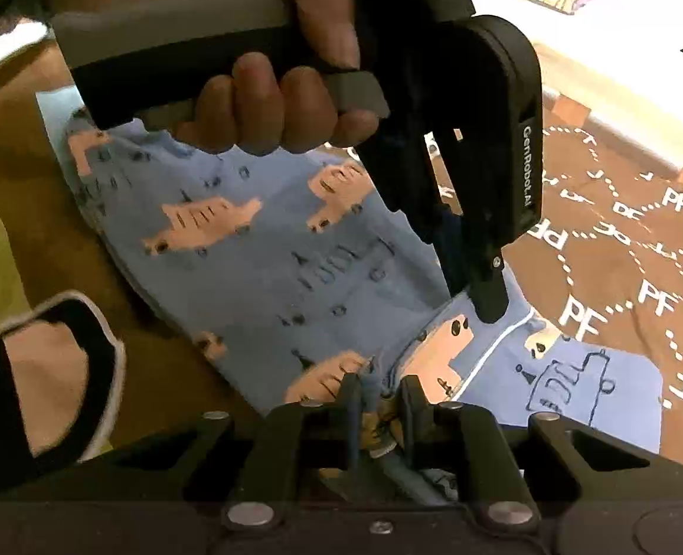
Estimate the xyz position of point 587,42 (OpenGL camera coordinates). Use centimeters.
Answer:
(34.0, 33.9, -49.1)

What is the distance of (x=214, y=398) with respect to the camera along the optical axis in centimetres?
19.6

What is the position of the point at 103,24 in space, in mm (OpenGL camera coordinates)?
(-73, 75, -103)

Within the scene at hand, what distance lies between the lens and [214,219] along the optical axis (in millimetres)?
304

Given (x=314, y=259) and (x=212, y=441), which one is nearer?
(x=212, y=441)

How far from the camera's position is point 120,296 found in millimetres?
233

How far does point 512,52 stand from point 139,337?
0.689 feet

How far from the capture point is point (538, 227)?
315 mm

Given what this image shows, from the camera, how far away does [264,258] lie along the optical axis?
284 mm

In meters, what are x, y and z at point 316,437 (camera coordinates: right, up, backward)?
(-0.006, -0.034, -0.089)

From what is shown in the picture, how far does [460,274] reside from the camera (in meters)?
0.211

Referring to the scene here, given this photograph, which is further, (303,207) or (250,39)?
(303,207)

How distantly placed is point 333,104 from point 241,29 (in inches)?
1.74

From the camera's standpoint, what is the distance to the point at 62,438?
0.151 m

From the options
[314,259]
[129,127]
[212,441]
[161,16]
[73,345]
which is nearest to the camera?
[212,441]

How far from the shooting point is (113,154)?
299mm

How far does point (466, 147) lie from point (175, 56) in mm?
108

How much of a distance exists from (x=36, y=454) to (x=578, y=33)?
2.351 ft

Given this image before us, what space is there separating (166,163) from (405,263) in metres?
0.199

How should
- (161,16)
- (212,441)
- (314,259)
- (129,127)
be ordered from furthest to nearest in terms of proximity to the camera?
(129,127)
(314,259)
(161,16)
(212,441)

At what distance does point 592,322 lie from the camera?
26.9cm

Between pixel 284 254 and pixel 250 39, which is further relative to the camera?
pixel 284 254

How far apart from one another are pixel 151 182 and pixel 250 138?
18.7 centimetres
